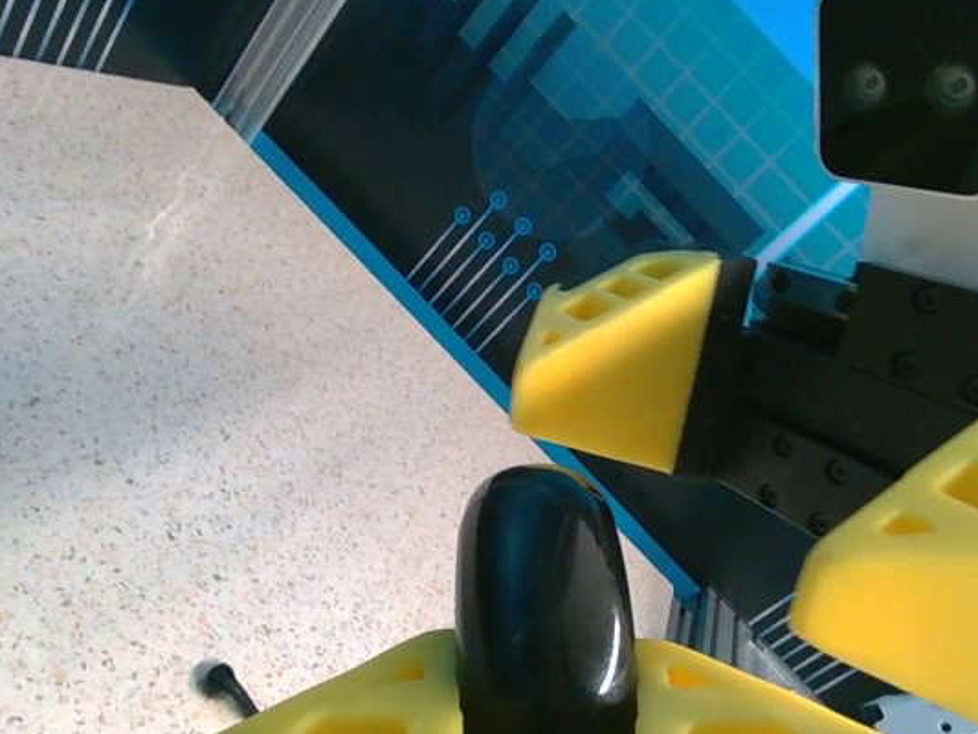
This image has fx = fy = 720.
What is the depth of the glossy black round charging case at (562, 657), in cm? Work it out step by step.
Physical size: about 1.9 cm
Endpoints: (457, 657), (633, 657)
Size in the image = 633 - 457 = 176 px
Distance = focal length * physical size / size in the image = 720 * 1.9 / 176 = 7.8 cm
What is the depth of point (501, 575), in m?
0.076
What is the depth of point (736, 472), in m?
0.198
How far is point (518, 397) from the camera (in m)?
0.148
